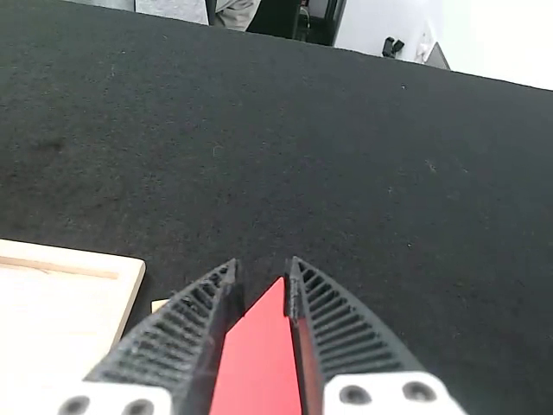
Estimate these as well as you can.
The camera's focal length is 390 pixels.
Seen from the camera, the point at (20, 135) lies further off than the red triangle at (257, 364) by about 3.3 inches.
The depth gap between the point at (156, 222) and the farther point at (429, 73) is 5.3 inches.
The point at (418, 157) has a depth from the camera of 11.5 inches.
Between the point at (429, 352) and the point at (448, 127), the one that comes first in depth is the point at (429, 352).
The point at (497, 307) is at a depth of 8.8 inches.
The actual distance between the point at (429, 352) and the red triangle at (257, 364) is close to 3.5 inches.
Between the point at (418, 157) and the point at (497, 307), the distance is 4.6 inches.
The distance separating the point at (20, 135) and the point at (429, 73) is roughly 13.2 inches.
